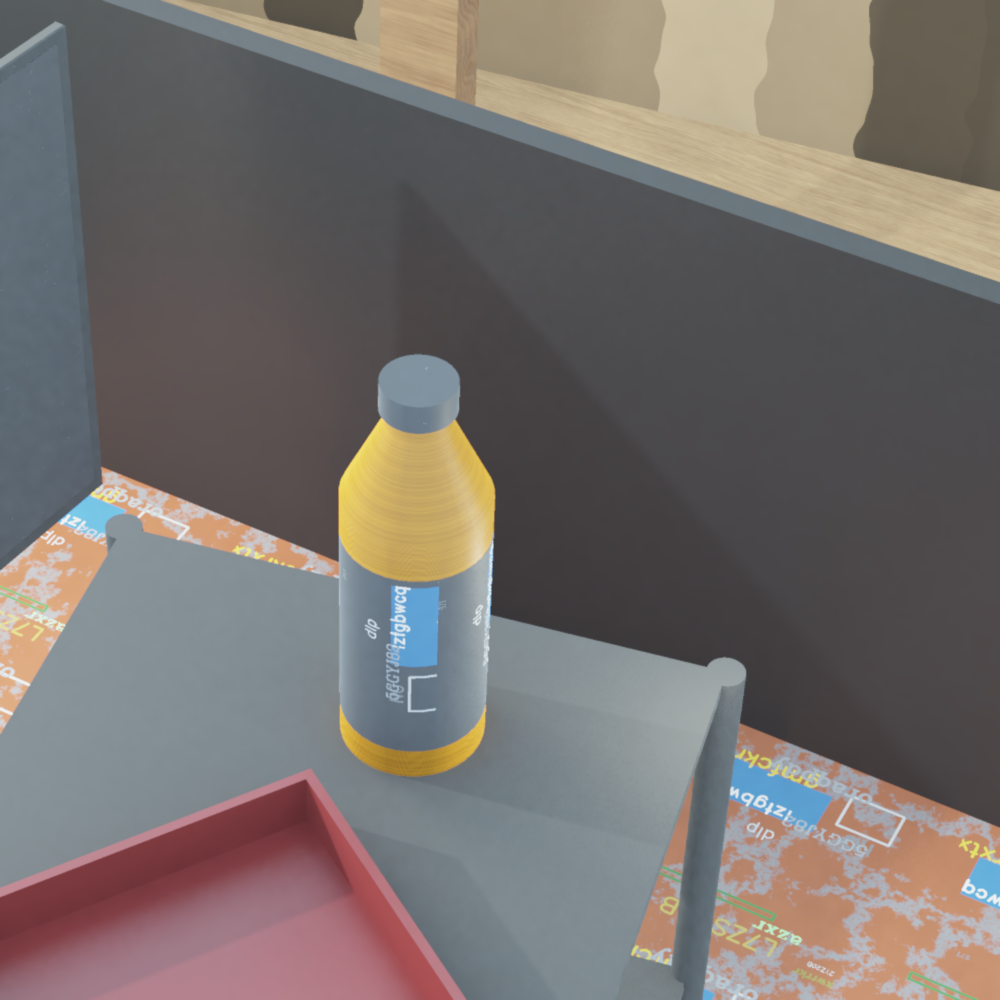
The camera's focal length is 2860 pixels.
[request] How far does the bottle at (415, 579) lie from the point of view of this shot, in millimetres?
[reply] 1081 mm
[request] Determine the distance from the bottle at (415, 579) to pixel (135, 772). [millimetres]
[reply] 158 mm
[request] Let me know the depth of pixel (121, 711). [millimetres]
[reply] 1178 mm
[request] What's the camera depth reading for pixel (371, 715), in millimetres?
[reply] 1139 mm
